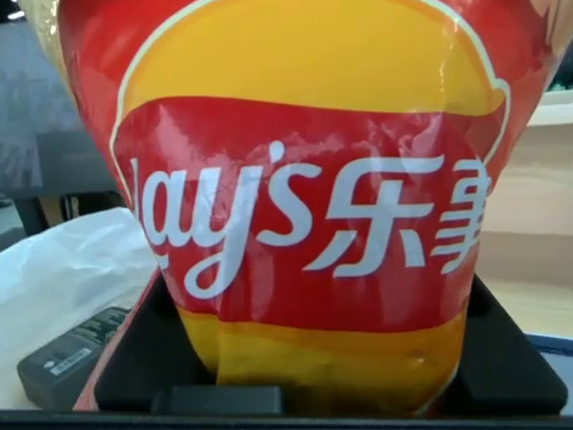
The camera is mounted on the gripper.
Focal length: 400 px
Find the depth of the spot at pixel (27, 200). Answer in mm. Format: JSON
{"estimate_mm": 668}
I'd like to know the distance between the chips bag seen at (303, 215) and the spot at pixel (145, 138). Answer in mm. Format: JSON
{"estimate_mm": 27}
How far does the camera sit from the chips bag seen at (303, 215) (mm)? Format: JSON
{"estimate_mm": 58}
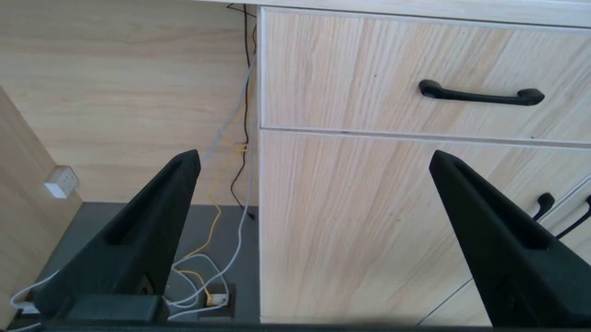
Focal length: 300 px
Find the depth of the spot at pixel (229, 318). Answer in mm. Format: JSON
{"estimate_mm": 946}
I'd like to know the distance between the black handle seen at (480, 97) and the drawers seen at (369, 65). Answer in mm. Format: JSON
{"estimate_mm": 117}
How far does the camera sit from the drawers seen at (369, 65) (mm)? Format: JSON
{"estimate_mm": 286}
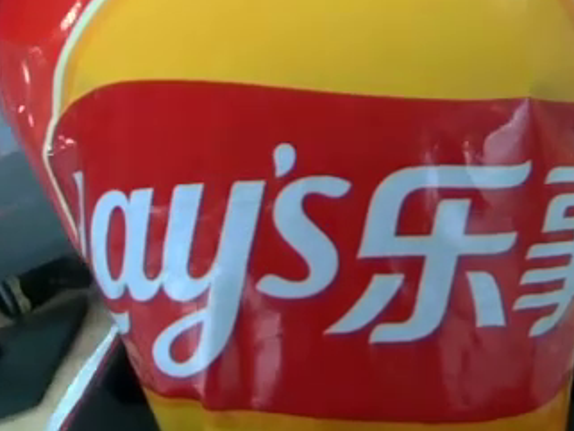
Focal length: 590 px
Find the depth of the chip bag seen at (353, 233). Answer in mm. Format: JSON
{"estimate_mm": 58}
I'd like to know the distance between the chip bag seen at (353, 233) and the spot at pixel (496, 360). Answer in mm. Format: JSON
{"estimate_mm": 21}
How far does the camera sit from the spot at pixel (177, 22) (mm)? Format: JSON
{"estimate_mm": 57}
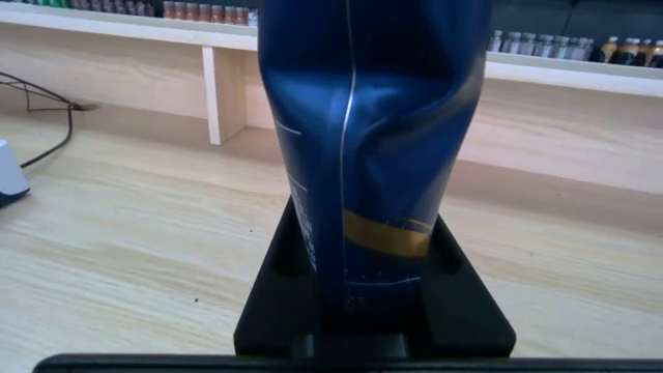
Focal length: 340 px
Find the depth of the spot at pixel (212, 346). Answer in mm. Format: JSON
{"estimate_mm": 250}
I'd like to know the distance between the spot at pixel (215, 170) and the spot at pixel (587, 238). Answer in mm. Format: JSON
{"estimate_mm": 475}
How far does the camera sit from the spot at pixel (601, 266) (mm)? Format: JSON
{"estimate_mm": 361}
